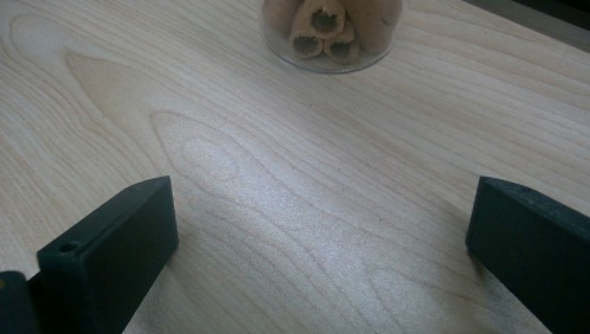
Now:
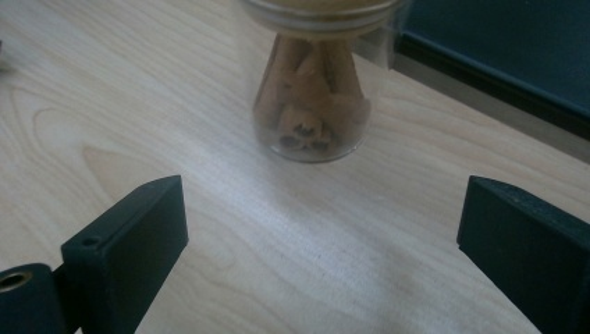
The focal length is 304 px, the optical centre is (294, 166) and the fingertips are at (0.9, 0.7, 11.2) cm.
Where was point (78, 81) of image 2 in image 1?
out of view
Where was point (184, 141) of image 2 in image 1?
[181, 48]
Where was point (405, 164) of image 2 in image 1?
[439, 78]
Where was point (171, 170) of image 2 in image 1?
[166, 77]
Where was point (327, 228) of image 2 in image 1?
[348, 141]
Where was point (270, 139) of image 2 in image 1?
[282, 49]
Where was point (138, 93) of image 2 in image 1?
[131, 1]
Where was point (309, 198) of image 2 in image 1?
[326, 108]
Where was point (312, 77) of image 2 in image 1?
out of view
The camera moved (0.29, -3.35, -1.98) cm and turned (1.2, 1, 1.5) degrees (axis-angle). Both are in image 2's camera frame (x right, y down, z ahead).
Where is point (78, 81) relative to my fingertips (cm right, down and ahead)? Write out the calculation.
In image 1: out of view, so can't triangulate
Estimated depth ≈ 16.6 cm
Right of the camera = (x − centre x) × depth / focal length = (78 − 294) × 16.6 / 304 = -11.8 cm
Down from the camera = (y − centre y) × depth / focal length = (81 − 166) × 16.6 / 304 = -4.6 cm
From the fingertips = (right, down, depth) − fingertips = (-11.8, -4.6, 16.6) − (0.9, 0.7, 11.2) = (-12.7, -5.3, 5.4) cm
Between the fingers? no
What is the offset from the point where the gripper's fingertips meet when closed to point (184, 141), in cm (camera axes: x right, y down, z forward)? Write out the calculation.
In image 1: (181, 48)
Lens distortion: small
Corrected for the turn = (181, 48) rotated by (-1.2, -1, -1.5) degrees = (173, 58)
Shift in y = 58 − 141 = -83 px
Pixels from centre = 58 − 166 = -108 px
Depth = (focal length × move down − pixels from centre × move ahead) / shift = (304 × (-3.35) − (-108) × (-1.98)) / (-83) = (-1018.4 − 213.84) / (-83) = -1232.24 / (-83) = 14.8 cm
Right of the camera = (x − centre x) × depth / focal length = (184 − 294) × 14.8 / 304 = -5.4 cm
Down from the camera = (y − centre y) × depth / focal length = (141 − 166) × 14.8 / 304 = -1.2 cm
From the fingertips = (right, down, depth) − fingertips = (-5.4, -1.2, 14.8) − (0.9, 0.7, 11.2) = (-6.3, -1.9, 3.6) cm
Between the fingers? no
